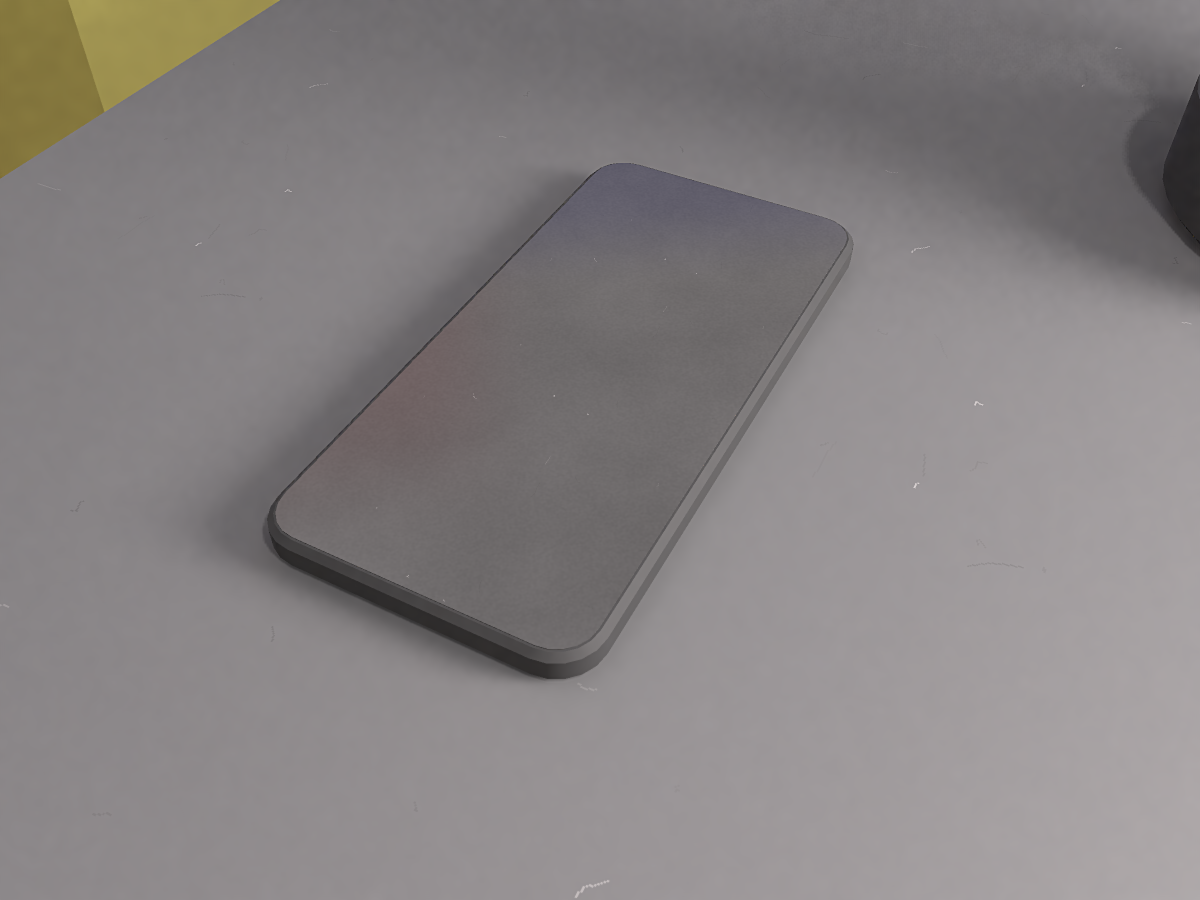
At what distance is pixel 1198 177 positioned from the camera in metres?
0.31

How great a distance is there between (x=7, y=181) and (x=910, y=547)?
0.27m

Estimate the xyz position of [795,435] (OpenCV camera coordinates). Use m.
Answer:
(0.044, -0.003, 0.265)

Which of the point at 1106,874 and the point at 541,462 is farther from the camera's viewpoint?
the point at 541,462

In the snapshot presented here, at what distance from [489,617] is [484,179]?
16.3cm

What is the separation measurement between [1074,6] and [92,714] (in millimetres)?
393

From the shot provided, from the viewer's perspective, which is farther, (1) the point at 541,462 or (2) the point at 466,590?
(1) the point at 541,462

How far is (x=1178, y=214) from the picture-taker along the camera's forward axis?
0.32 m

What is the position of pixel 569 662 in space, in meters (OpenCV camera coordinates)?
(-0.006, 0.039, 0.214)

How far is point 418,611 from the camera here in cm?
22.3

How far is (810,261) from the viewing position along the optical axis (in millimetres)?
298

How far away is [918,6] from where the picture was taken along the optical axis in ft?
1.38

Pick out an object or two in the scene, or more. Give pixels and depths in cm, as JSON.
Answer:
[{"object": "phone", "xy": [567, 419], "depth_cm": 25.6}]

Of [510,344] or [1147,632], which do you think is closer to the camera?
[1147,632]

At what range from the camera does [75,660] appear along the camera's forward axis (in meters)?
0.22

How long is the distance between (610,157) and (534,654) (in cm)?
18.2

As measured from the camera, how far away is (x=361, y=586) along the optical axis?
227 millimetres

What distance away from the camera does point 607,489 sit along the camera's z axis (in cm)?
24.2
